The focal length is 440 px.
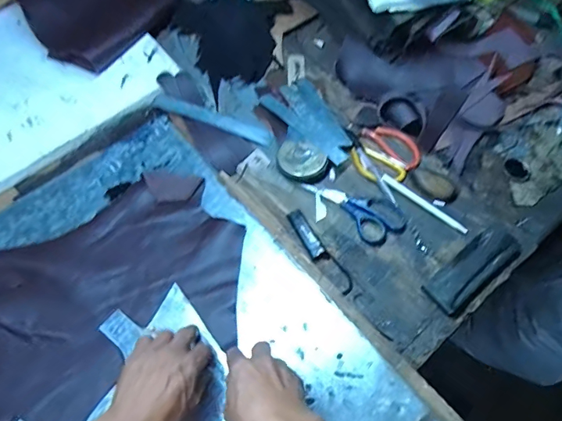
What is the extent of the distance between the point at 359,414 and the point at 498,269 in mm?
276

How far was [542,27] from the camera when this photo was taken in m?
0.816

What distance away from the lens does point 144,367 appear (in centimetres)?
44.0

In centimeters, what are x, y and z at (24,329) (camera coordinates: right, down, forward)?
(-31.7, 14.8, 55.8)

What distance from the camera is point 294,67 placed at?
0.789 meters

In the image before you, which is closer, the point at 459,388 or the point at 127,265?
the point at 127,265

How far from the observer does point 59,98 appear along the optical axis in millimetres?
714

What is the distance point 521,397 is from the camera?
1.208 m

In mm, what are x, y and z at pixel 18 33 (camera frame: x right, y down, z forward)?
(-436, -295, 780)

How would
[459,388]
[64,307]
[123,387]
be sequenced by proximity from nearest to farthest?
1. [123,387]
2. [64,307]
3. [459,388]

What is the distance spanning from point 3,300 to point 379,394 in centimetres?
47.9

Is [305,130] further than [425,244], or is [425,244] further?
[305,130]

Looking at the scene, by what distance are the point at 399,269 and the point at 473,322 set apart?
824 mm

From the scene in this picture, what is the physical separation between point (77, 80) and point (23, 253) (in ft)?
0.956

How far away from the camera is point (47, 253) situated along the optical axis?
2.007ft

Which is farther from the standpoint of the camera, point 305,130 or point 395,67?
point 395,67

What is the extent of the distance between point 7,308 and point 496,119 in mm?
772

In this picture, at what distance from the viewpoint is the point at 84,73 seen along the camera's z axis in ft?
2.430

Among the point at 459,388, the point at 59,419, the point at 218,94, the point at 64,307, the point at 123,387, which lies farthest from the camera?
the point at 459,388

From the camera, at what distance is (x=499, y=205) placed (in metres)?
0.649

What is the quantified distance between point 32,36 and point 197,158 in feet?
1.163

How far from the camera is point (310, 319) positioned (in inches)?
21.21

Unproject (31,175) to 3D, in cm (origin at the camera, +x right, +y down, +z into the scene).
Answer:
(-37.0, -5.1, 68.4)
